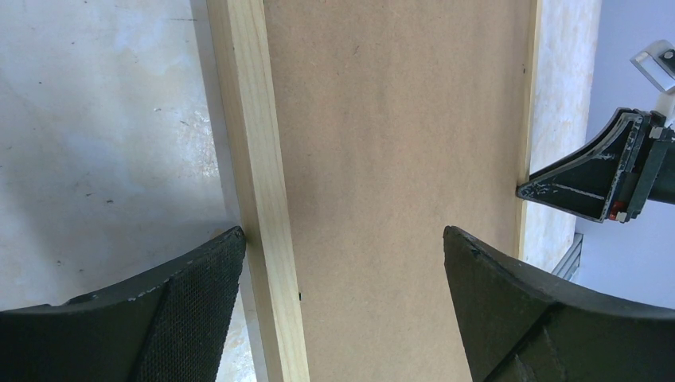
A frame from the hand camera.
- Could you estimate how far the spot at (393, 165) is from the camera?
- Approx. 21.8 cm.
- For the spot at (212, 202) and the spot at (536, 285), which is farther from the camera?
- The spot at (212, 202).
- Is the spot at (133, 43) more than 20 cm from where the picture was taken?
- No.
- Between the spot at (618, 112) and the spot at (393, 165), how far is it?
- Approx. 26.2 cm.
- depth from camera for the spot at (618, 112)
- Approx. 32.6 cm.
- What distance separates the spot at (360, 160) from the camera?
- Approx. 19.6 cm.
